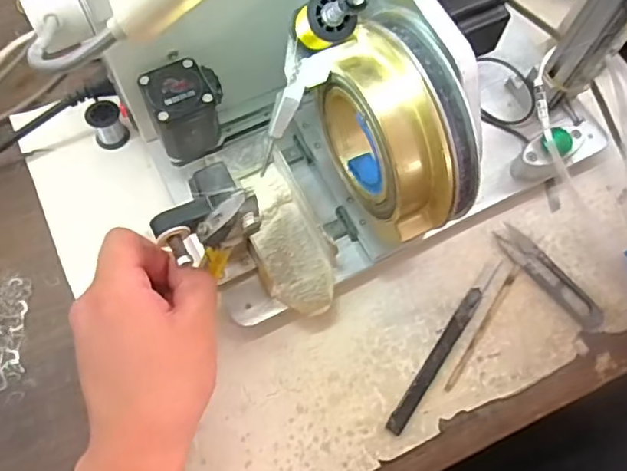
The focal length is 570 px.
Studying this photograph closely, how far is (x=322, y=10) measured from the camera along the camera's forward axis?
0.291m

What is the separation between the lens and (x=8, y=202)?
0.462m

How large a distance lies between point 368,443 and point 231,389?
0.105 metres

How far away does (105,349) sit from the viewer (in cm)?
30.3

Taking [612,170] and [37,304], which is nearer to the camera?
[37,304]

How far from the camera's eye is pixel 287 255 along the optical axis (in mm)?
430

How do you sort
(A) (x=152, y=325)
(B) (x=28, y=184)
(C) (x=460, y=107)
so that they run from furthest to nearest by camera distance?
1. (B) (x=28, y=184)
2. (A) (x=152, y=325)
3. (C) (x=460, y=107)

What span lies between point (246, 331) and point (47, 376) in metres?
0.146

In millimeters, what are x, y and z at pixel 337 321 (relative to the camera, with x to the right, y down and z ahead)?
(19, 66, 439)

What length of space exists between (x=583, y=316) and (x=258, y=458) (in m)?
0.270

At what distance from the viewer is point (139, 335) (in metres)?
0.307

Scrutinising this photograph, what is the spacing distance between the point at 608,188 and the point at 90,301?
1.375 feet

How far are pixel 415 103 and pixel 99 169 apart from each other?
298mm

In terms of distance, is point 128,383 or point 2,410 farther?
point 2,410

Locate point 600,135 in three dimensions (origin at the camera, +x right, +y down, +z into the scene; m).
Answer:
(0.244, -0.085, 0.484)

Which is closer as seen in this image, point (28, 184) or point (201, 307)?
point (201, 307)

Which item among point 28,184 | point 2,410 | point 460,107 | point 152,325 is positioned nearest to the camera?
point 460,107

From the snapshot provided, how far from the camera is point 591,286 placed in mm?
457

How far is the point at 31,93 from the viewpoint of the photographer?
499mm

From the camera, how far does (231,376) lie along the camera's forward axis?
0.416m

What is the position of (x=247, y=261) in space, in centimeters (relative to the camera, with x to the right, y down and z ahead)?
(-4.8, 1.9, 41.7)

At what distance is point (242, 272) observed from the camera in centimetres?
41.7

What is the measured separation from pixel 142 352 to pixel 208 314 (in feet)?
0.147
